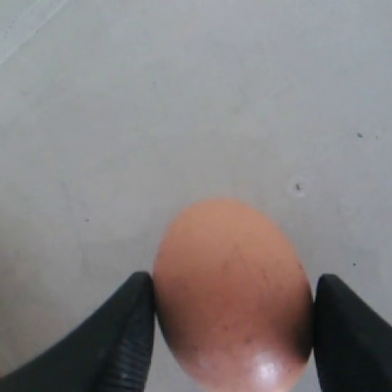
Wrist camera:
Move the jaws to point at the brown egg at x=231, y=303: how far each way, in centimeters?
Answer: 0 cm to the left, 1 cm up
